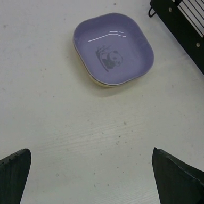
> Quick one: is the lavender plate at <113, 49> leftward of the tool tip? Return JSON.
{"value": false}
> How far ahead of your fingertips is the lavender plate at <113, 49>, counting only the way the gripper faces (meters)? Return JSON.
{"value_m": 0.331}
